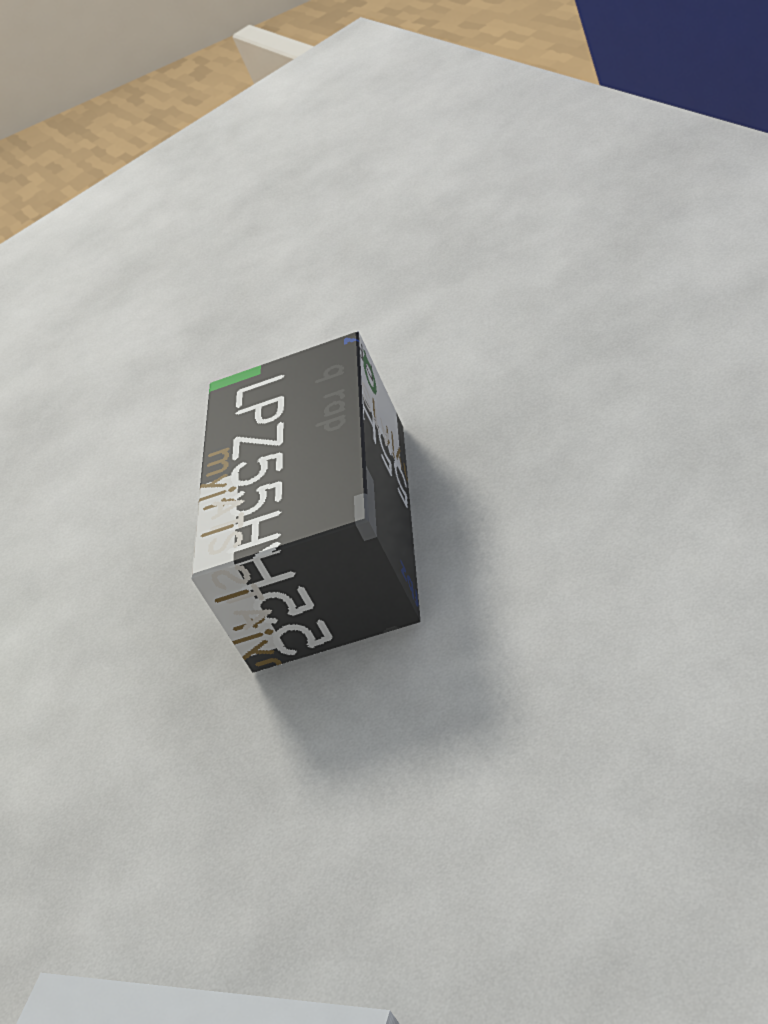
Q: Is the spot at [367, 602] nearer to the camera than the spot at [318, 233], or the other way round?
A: The spot at [367, 602] sits closer.
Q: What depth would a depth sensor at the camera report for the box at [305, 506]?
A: About 36.1 centimetres.
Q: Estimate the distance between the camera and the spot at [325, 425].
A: Its depth is about 38.5 centimetres.
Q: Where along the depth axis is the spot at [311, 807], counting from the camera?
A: The spot at [311, 807] sits about 33.9 centimetres away.
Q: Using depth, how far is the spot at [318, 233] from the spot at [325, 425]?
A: Approximately 19.5 centimetres.
